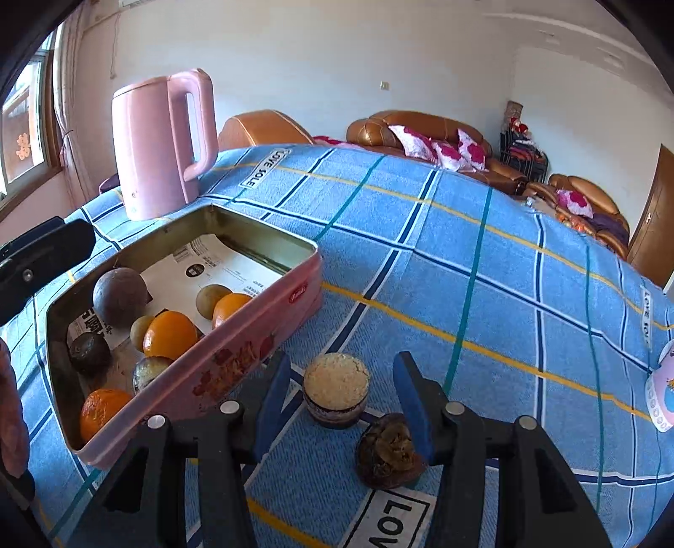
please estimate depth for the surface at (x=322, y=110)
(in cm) The depth is 196.7 cm.
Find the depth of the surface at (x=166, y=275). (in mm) 206 mm or so.
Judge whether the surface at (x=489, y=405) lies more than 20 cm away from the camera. No
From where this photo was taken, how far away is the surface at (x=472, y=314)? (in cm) 19.3 cm from the camera.
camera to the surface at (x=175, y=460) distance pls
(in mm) The camera is 53 mm from the surface at (x=175, y=460).
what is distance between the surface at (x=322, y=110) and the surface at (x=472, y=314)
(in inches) Roughly 96.9 in.
